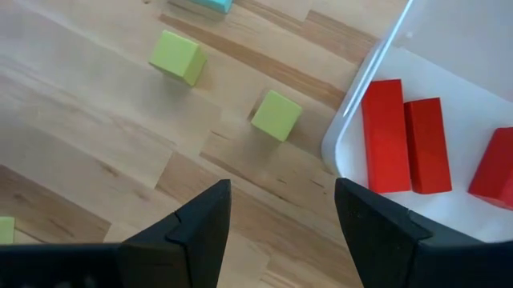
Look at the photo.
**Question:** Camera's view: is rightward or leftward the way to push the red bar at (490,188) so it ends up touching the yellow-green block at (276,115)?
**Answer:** leftward

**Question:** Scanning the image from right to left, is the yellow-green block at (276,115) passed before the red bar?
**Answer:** no

